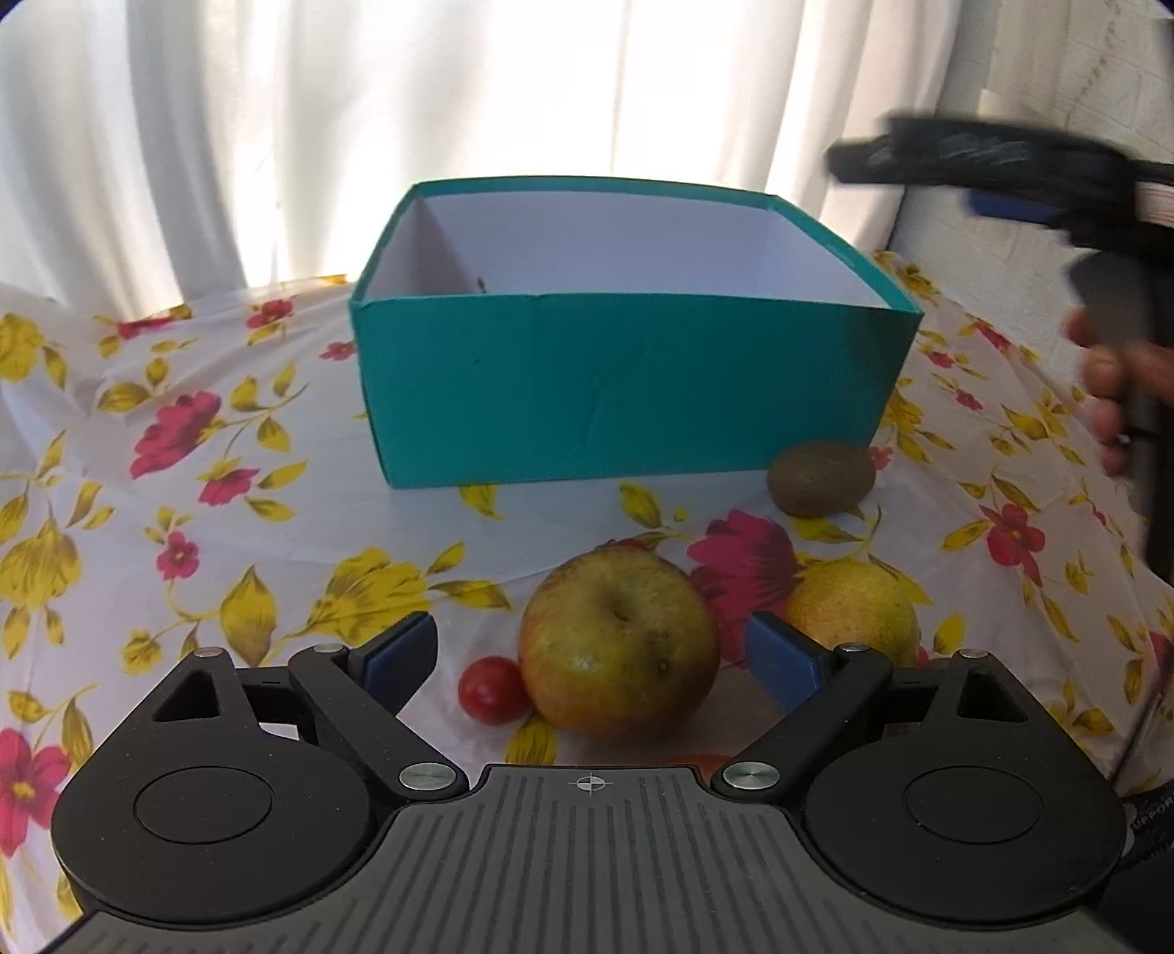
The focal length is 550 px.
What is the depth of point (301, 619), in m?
0.218
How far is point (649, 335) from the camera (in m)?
0.231
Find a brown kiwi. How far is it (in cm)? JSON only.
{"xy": [822, 479], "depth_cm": 26.4}
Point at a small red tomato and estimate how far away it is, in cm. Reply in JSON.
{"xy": [494, 690], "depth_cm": 18.9}
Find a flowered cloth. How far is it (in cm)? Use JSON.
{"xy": [221, 514], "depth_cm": 25.5}
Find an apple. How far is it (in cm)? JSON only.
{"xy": [618, 643], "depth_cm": 16.4}
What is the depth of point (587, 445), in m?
0.274
